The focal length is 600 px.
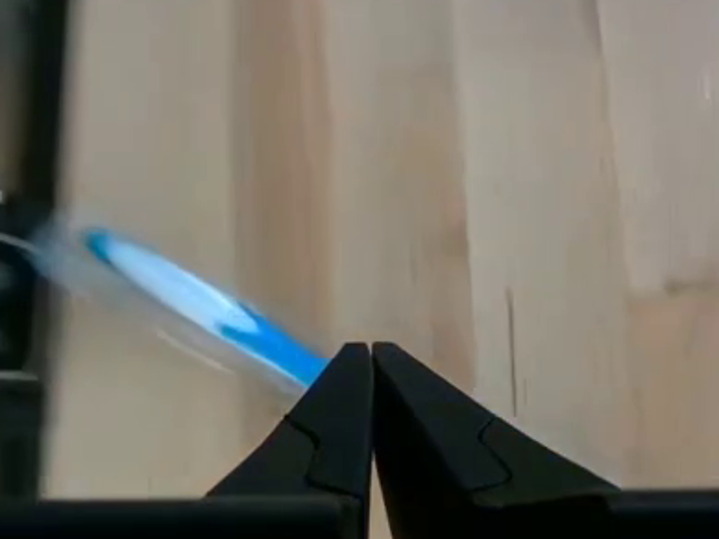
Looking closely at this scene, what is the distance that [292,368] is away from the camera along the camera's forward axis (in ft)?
0.64

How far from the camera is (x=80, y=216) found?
0.21 m

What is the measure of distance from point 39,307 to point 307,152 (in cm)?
10.7

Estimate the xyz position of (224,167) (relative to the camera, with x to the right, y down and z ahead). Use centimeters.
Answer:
(-4.8, -3.7, 21.2)

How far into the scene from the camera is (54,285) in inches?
8.10

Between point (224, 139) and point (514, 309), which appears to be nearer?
point (514, 309)

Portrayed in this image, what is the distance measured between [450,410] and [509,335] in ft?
0.38

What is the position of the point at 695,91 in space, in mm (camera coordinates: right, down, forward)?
(107, -57, 197)

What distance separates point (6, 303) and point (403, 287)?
0.13 m

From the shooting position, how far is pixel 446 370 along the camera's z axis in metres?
0.19

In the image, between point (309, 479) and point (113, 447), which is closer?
point (309, 479)

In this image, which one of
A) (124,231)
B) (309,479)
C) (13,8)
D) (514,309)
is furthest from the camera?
(13,8)

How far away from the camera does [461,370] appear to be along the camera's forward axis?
0.619 ft

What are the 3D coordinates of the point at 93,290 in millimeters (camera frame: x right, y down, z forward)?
(-95, 8, 208)

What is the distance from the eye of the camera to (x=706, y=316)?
183 mm

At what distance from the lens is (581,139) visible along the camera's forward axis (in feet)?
0.65

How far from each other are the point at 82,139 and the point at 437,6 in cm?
14.0

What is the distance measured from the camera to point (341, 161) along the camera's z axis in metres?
0.21

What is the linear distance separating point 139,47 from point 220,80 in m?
0.04

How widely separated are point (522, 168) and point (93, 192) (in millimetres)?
152

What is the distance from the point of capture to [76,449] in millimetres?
199

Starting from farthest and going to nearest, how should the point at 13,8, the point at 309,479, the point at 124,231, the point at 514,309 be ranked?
the point at 13,8, the point at 124,231, the point at 514,309, the point at 309,479
